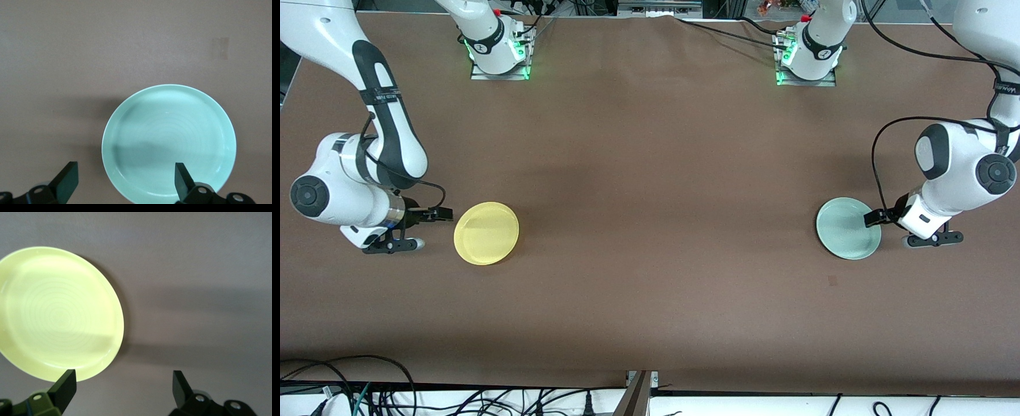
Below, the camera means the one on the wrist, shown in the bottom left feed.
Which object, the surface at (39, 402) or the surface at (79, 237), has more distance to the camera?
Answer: The surface at (79, 237)
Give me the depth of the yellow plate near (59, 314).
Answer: 22.5 centimetres
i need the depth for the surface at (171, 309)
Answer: 21.7 centimetres
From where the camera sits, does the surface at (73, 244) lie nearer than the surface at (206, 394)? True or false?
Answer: False
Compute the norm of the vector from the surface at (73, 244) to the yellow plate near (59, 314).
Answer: 9.4 centimetres
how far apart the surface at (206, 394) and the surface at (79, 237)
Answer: 20.8 centimetres
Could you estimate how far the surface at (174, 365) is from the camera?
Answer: 24.1 centimetres
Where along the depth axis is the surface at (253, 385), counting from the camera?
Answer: 24.4 centimetres
